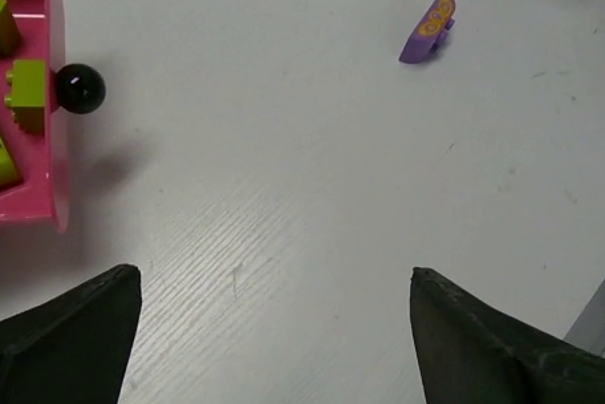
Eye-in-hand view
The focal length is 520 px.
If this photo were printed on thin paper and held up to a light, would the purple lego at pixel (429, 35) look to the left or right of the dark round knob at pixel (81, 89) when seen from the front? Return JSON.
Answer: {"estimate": "right"}
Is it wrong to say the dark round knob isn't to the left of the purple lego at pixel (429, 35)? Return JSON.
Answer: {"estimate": "yes"}
